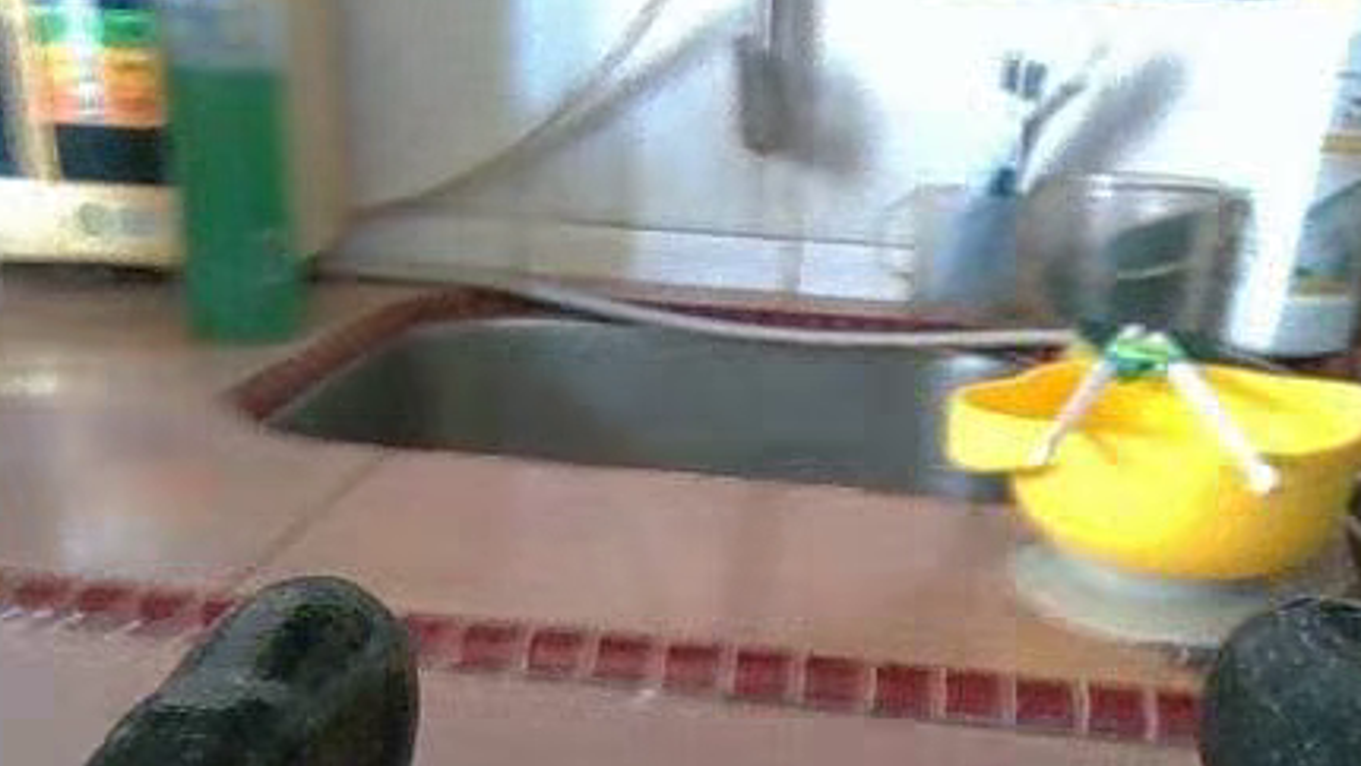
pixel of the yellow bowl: 1169,460
